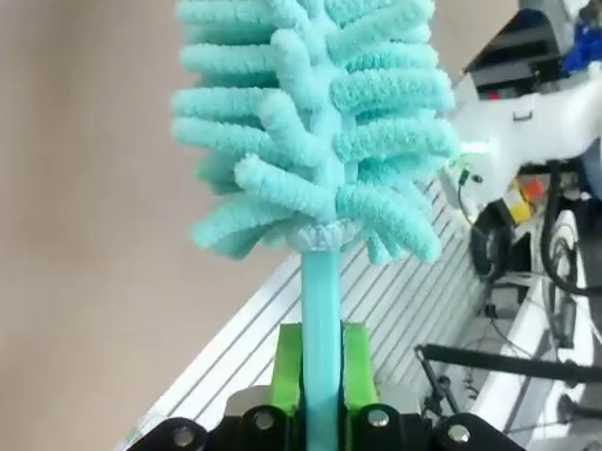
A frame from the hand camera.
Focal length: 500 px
How far away from the viewer does the teal duster seen at <314, 98> sit? I need it in millimetres.

101 mm

How far is the surface at <177, 178> away from the teal duster seen at <314, 98>? I need it in millimetres.

277 mm

Estimate the camera's range to the surface at <535, 85>. I need it in millimetres.

1780 mm

Given the surface at <144, 55> and the surface at <218, 124>, return the one farther from the camera.

The surface at <144, 55>

Which one's further back, the surface at <299, 0> or the surface at <177, 178>?

The surface at <177, 178>

